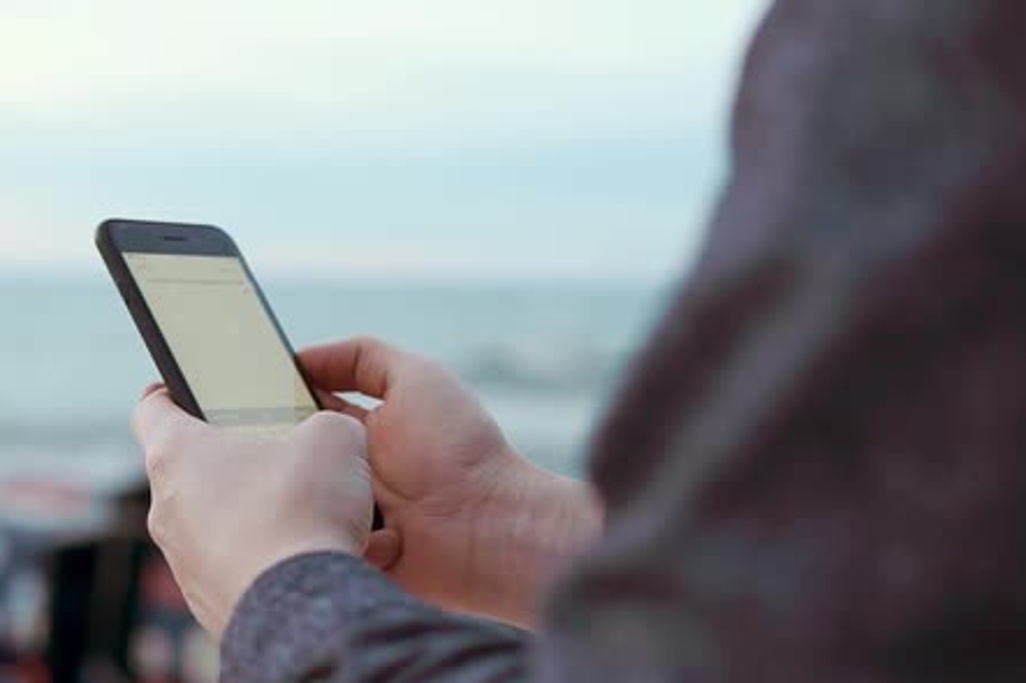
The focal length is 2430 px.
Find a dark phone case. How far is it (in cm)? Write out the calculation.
Location: (147, 316)
Edges: (112, 221), (374, 526)
Size in pixels = sqrt((374 - 112)^2 + (526 - 221)^2) = 402 px
Real size: about 14.9 cm
Distance from the camera = focal length * real size / size in pixels = 2430 * 14.9 / 402 = 90.1 cm
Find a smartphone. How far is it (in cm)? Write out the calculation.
Location: (207, 325)
Edges: (126, 221), (288, 429)
Size in pixels = sqrt((288 - 126)^2 + (429 - 221)^2) = 264 px
Real size: about 9.9 cm
Distance from the camera = focal length * real size / size in pixels = 2430 * 9.9 / 264 = 91.1 cm
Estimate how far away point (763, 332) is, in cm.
56.0
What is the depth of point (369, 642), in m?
0.631
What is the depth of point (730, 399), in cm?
56.0
